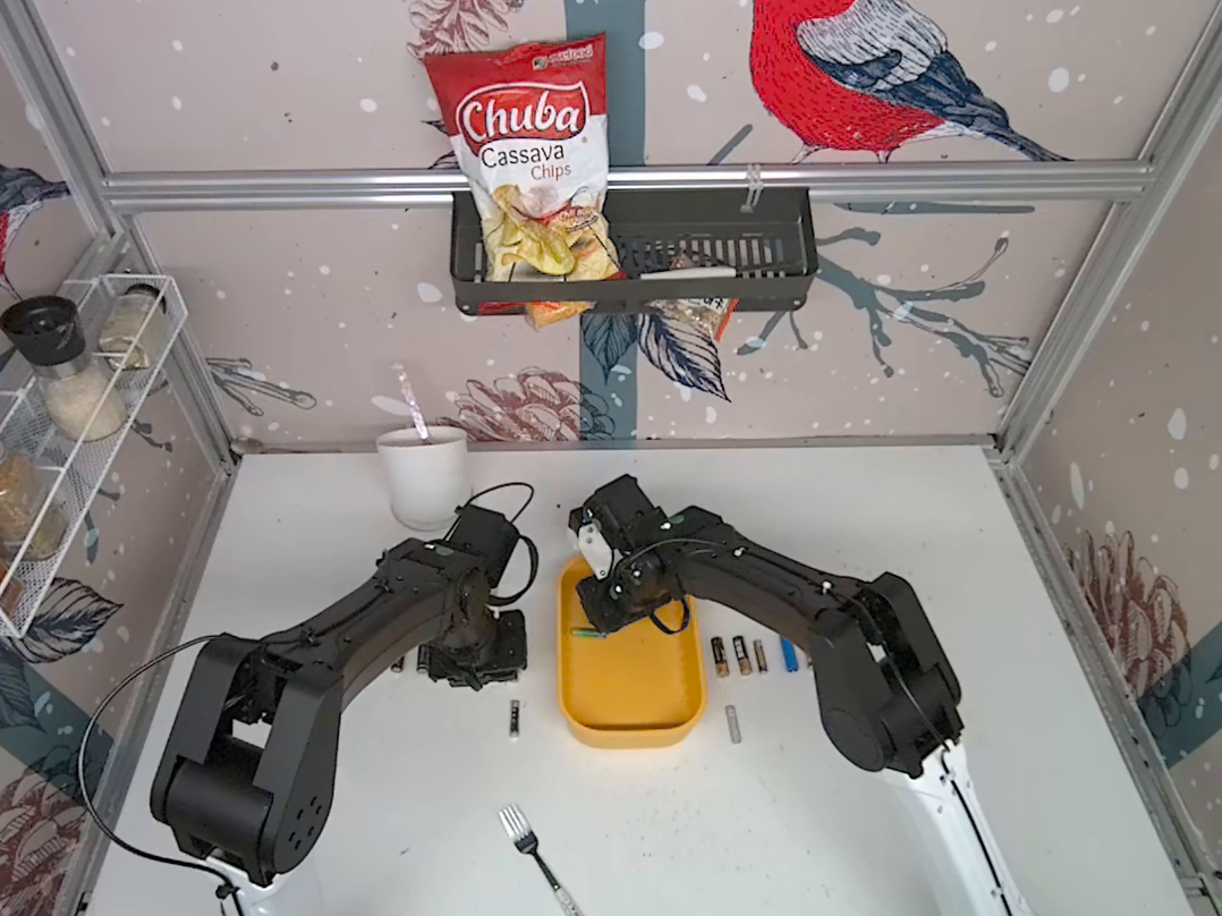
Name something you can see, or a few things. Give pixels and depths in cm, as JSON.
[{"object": "silver metal fork", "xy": [519, 832], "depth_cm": 86.9}, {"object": "white ceramic cup", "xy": [425, 478], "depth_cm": 108.2}, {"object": "clear acrylic spice rack", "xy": [76, 372], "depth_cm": 77.1}, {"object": "small clear spice jar", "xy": [135, 314], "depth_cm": 88.4}]
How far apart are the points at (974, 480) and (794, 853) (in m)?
0.641
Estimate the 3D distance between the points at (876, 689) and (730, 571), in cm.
16.6
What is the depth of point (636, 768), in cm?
91.6
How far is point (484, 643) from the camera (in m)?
0.808
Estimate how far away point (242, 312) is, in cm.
110.8
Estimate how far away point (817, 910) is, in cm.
83.0
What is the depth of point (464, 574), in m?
0.694
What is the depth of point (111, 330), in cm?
86.3
